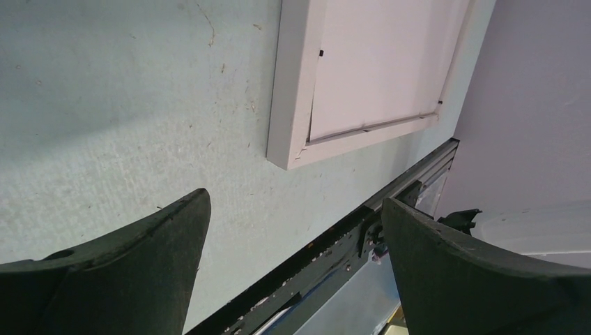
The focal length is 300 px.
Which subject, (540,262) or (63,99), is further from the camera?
(63,99)

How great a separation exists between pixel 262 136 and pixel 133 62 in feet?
0.354

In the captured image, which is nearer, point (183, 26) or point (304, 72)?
point (183, 26)

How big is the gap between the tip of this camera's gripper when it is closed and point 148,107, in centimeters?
9.9

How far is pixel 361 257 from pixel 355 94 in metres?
0.310

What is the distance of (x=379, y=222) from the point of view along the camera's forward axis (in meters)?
0.493

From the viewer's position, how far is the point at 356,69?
0.891 feet

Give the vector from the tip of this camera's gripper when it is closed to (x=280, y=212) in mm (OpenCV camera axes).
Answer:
(-15, 26, 149)

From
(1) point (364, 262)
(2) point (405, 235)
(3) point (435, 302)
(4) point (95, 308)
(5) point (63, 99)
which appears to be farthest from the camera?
(1) point (364, 262)

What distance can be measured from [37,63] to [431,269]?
0.575 ft

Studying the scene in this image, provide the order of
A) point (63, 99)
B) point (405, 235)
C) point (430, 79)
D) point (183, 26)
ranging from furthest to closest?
point (430, 79) → point (183, 26) → point (63, 99) → point (405, 235)

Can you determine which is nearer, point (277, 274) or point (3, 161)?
point (3, 161)

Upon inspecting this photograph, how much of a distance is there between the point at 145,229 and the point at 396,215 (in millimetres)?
97

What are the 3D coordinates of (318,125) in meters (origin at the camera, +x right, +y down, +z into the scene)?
(0.019, -0.037, 0.257)

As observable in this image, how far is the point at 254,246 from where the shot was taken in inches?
11.39

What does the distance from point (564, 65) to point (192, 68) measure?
675 millimetres

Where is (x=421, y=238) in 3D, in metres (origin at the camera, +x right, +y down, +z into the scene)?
(0.042, 0.024, 0.101)

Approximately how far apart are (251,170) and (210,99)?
73 mm

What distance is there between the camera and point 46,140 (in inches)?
5.49

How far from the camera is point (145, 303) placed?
0.088 metres

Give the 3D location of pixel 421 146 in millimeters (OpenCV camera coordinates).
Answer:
(224, -41, 535)

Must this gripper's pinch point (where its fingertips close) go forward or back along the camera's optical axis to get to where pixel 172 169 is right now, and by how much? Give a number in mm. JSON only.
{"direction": "forward", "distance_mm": 44}

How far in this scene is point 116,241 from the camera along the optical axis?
0.088 m

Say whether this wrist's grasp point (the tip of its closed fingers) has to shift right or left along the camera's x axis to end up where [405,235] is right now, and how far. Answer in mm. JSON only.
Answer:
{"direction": "right", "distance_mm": 44}

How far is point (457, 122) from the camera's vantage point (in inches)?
27.80

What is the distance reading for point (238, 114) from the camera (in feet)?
0.706

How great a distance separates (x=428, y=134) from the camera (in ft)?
1.758
